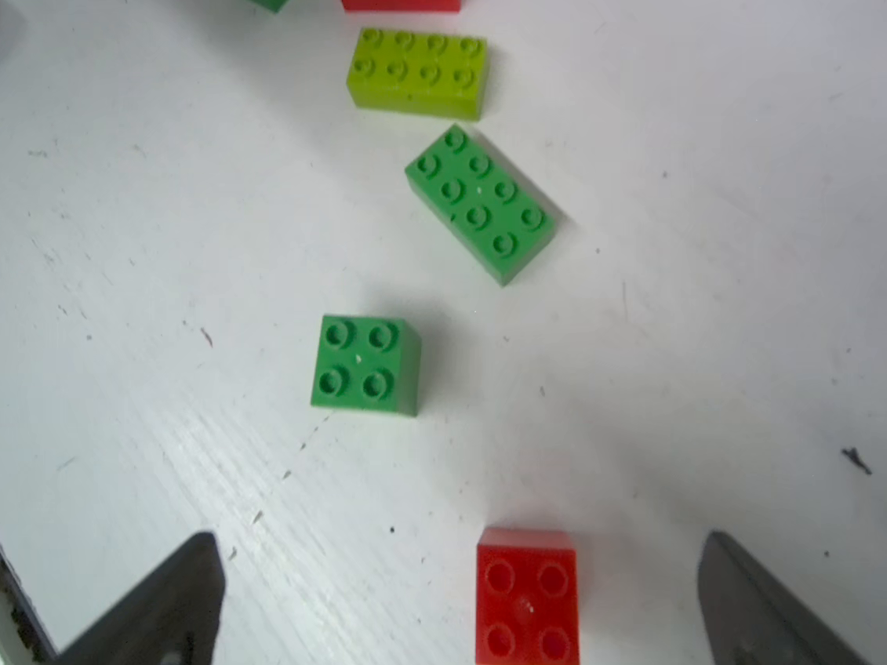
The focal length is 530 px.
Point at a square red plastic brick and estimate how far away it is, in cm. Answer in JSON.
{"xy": [525, 562], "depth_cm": 16.7}
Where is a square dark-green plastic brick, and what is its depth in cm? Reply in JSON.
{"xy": [368, 350], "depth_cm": 19.0}
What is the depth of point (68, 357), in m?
0.246
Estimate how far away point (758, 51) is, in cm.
25.4
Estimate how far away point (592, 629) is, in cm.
19.3
